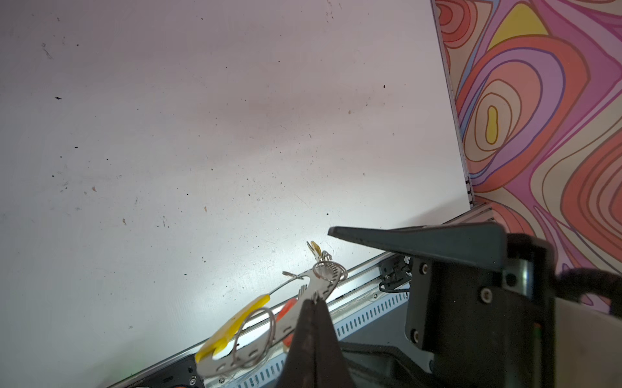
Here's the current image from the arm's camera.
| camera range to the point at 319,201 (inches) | 18.7 |
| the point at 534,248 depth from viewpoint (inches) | 4.1 |
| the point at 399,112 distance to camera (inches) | 21.4 |
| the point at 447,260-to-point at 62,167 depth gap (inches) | 9.3 |
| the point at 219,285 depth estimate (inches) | 16.1 |
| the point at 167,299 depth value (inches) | 15.0 |
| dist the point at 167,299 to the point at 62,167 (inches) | 10.0 |
